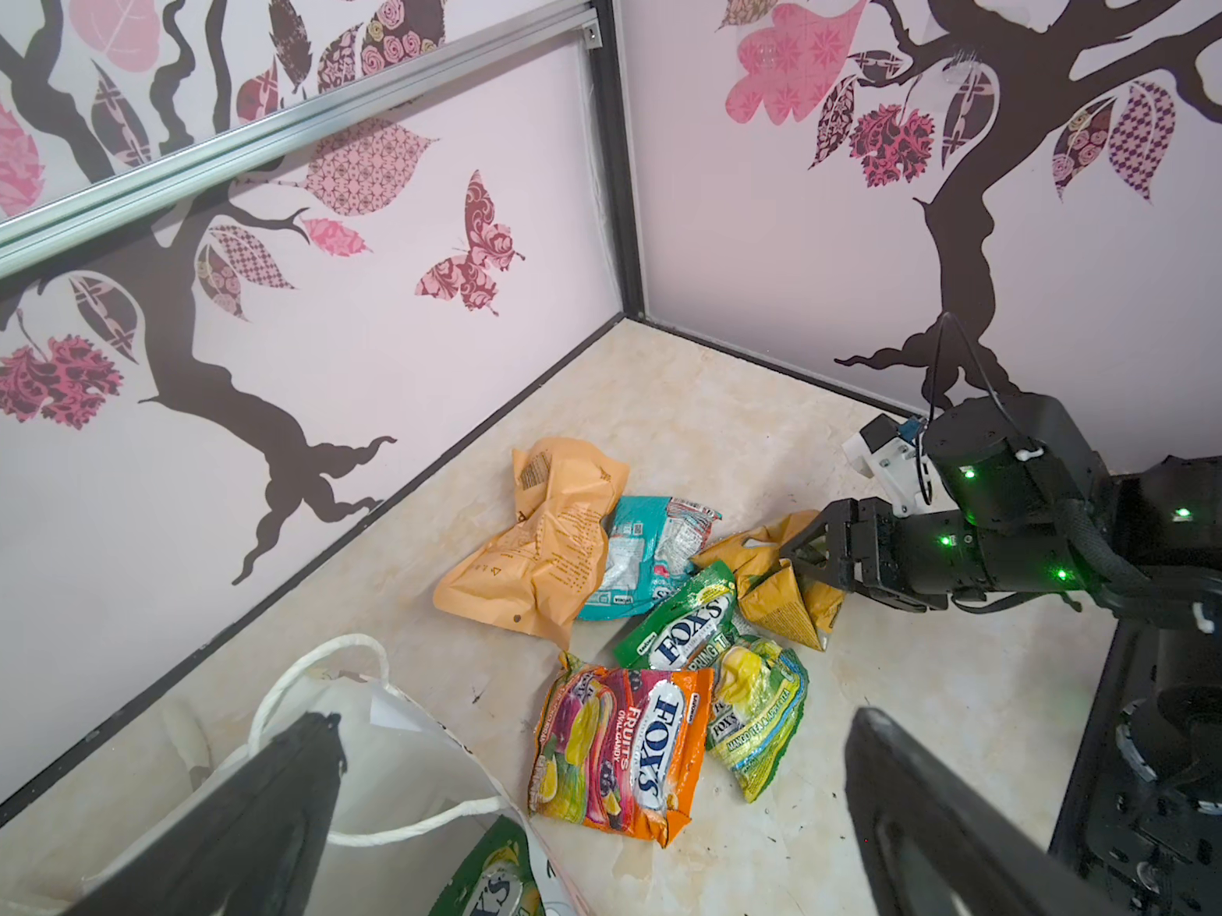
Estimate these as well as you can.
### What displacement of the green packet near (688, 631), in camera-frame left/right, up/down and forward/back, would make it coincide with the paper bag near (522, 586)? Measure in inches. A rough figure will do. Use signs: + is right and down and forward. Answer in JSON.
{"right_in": -6, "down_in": -1, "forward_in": 2}

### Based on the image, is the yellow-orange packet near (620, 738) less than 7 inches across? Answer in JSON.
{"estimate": true}

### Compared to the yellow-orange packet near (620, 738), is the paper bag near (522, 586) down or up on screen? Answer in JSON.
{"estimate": "up"}

